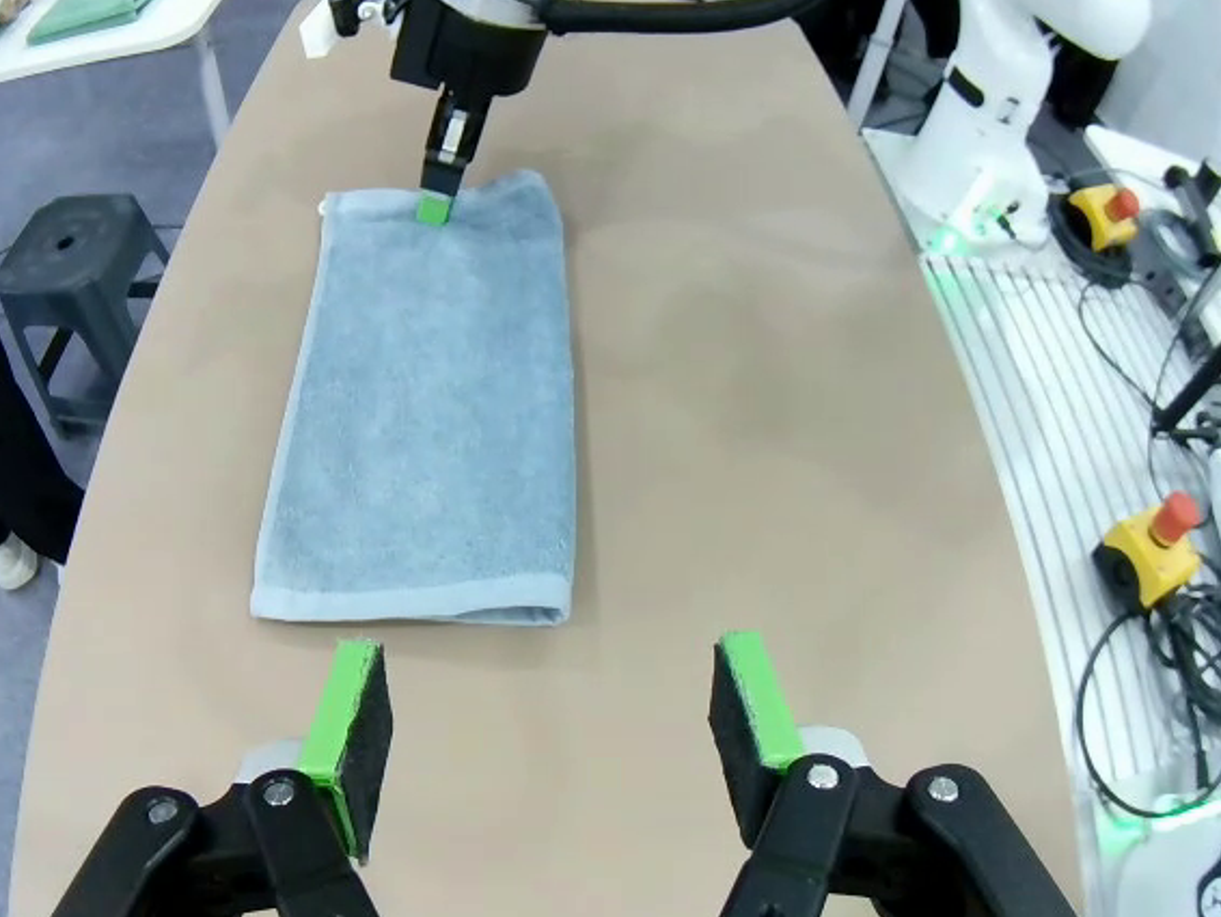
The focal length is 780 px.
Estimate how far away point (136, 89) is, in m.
2.206
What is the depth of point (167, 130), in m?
2.075
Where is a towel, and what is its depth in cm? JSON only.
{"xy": [419, 501], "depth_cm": 44.2}
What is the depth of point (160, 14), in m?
0.799
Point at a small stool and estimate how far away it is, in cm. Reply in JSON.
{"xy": [65, 279], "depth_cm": 116.2}
